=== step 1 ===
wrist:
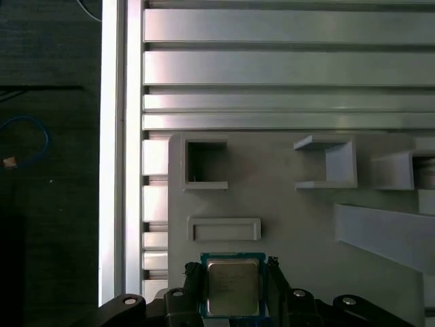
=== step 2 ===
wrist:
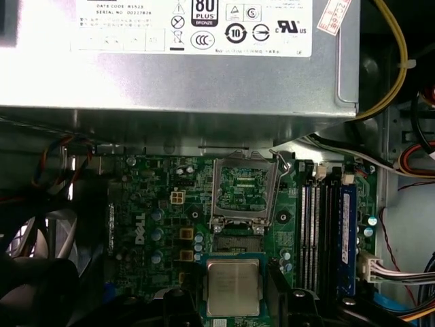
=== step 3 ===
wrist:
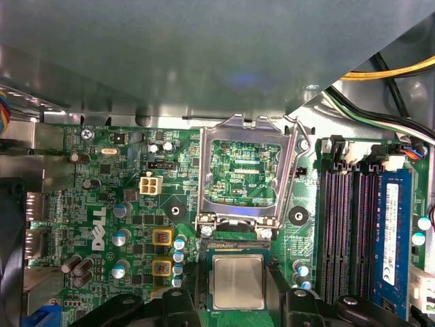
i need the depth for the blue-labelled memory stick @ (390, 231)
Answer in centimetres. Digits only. 14.5
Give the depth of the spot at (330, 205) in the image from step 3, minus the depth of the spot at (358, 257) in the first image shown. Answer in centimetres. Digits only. -6.7
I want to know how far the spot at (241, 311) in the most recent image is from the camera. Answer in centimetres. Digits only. 16.2
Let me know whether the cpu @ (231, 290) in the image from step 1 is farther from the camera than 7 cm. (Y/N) Y.
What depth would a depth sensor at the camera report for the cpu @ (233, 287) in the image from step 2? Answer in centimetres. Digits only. 14.9
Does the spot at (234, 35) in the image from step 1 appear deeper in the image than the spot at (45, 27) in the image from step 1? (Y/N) N.
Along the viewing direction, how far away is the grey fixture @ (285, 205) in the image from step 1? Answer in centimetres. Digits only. 23.0
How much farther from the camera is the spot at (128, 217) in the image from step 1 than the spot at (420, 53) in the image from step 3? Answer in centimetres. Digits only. 5.7
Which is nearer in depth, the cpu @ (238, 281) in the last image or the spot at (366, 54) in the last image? spot at (366, 54) in the last image
